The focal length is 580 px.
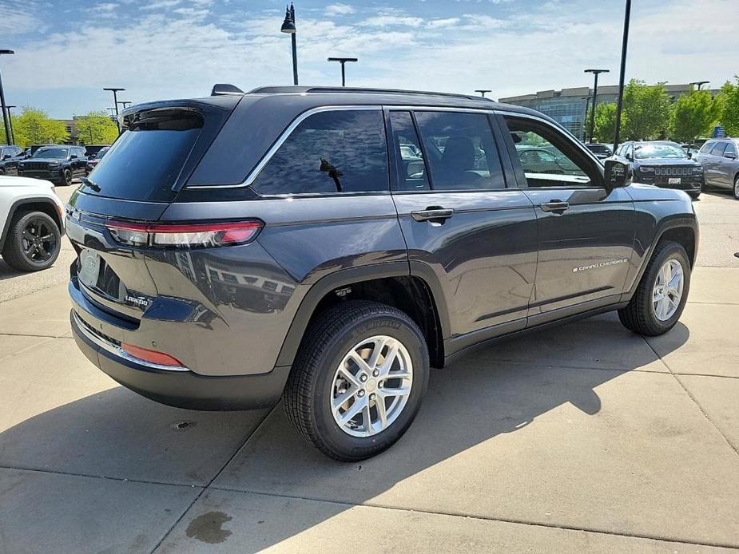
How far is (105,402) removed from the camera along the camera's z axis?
3.71 meters

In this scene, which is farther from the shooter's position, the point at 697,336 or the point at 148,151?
the point at 697,336

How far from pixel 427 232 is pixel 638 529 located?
1.65 m

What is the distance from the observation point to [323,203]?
2707 mm

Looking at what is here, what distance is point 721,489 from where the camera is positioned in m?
2.72

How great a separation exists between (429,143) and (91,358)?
2.12 m

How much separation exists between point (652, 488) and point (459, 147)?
2050 mm

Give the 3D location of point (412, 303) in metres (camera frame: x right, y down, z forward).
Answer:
(0.24, 0.15, 3.26)

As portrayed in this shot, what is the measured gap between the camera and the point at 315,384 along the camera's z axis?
2.71 m

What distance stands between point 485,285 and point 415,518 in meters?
1.37

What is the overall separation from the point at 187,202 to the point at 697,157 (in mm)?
19372

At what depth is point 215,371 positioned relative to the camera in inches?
99.3

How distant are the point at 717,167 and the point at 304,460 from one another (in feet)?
57.3

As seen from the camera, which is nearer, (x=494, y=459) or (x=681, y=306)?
(x=494, y=459)

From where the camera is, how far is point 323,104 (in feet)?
9.27

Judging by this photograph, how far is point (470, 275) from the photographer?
3.25 m

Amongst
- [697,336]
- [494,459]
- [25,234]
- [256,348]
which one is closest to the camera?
[256,348]

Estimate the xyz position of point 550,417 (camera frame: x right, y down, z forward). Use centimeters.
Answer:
(107, 83, 344)

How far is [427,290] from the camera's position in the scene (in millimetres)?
3141

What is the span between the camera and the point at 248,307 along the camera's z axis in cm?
248

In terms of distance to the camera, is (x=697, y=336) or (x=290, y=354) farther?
(x=697, y=336)

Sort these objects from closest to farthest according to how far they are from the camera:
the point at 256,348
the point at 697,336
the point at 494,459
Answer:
1. the point at 256,348
2. the point at 494,459
3. the point at 697,336

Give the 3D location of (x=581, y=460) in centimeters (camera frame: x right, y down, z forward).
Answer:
(109, 94, 298)
